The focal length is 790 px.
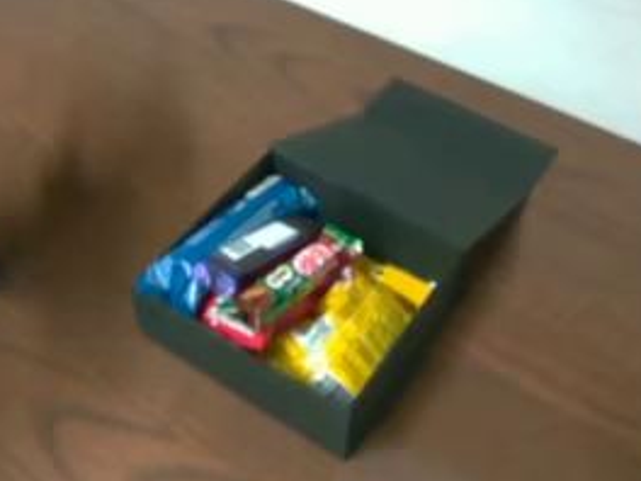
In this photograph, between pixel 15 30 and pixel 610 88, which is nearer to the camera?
pixel 610 88

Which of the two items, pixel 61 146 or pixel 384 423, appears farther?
pixel 61 146

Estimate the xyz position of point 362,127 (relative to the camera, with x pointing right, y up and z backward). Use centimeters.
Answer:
(4.3, 11.1, -78.0)

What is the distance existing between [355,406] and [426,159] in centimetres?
28.0

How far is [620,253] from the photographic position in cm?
73.8

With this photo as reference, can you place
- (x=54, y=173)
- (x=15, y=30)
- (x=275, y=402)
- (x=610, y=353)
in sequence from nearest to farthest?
(x=275, y=402) → (x=610, y=353) → (x=54, y=173) → (x=15, y=30)

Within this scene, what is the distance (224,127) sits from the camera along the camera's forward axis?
830mm

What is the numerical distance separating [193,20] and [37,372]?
48.3cm

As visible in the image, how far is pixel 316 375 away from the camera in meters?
0.60

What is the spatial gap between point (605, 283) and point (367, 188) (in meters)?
0.24

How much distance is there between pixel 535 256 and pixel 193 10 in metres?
0.51

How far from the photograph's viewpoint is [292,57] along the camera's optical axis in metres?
0.91

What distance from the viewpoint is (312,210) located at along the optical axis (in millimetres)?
688

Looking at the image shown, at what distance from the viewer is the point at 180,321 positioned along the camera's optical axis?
602 millimetres

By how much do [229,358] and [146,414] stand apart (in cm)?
8.4

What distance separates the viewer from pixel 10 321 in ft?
2.19

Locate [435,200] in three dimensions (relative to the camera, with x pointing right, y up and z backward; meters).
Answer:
(0.100, 0.034, -0.678)

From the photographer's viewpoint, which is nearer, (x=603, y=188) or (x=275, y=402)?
(x=275, y=402)

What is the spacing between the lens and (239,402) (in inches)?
24.66

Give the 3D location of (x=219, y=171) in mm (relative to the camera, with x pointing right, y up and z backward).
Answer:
(-98, 68, -788)

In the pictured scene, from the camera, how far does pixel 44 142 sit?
0.81 metres

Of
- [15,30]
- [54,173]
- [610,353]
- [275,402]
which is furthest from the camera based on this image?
[15,30]

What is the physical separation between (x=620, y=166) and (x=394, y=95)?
0.827 ft
